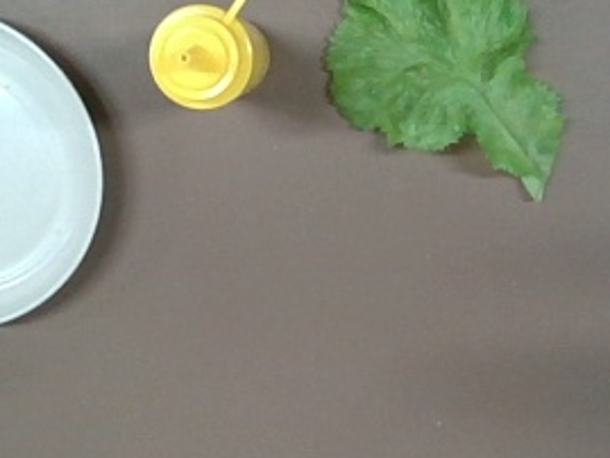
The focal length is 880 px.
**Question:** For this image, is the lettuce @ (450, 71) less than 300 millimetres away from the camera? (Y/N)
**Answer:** N

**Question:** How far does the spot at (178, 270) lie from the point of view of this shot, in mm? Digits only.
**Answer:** 566

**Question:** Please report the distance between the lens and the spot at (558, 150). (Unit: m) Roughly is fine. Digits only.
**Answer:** 0.55

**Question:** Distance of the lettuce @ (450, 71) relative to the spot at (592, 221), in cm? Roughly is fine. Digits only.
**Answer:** 13

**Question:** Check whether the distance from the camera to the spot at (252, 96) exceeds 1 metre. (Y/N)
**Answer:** N

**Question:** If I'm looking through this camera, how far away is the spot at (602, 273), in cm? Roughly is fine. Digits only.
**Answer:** 56

